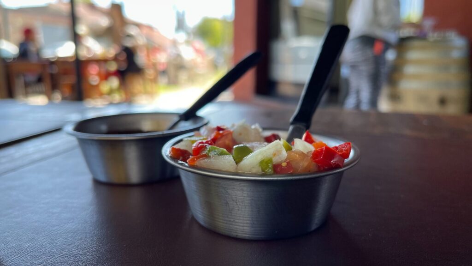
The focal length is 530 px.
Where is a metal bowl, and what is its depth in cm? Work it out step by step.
Location: (260, 197)
Endpoints: (186, 196), (333, 197)
Size in the image = √((333 - 186)² + (197 - 196)²) = 147 px
Actual size ≈ 6.4 cm
Distance = focal length × actual size / size in the image = 530 × 6.4 / 147 = 23.1 cm
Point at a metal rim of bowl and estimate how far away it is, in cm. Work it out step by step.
Location: (250, 175)
Endpoints: (164, 158), (356, 163)
Size in the image = √((356 - 164)² + (163 - 158)²) = 192 px
Actual size ≈ 8.0 cm
Distance = focal length × actual size / size in the image = 530 × 8.0 / 192 = 22.1 cm
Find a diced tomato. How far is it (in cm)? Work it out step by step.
Location: (327, 158)
Endpoints: (311, 154), (343, 163)
Size in the image = √((343 - 311)² + (163 - 154)²) = 33 px
Actual size ≈ 1.4 cm
Distance = focal length × actual size / size in the image = 530 × 1.4 / 33 = 22.5 cm
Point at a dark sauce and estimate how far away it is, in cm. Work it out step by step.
Location: (126, 132)
Endpoints: (105, 133), (156, 131)
Size in the image = √((156 - 105)² + (133 - 131)²) = 51 px
Actual size ≈ 3.2 cm
Distance = focal length × actual size / size in the image = 530 × 3.2 / 51 = 33.3 cm
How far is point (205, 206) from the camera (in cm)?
24.2
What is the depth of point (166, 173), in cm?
31.2
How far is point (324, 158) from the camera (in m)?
0.229
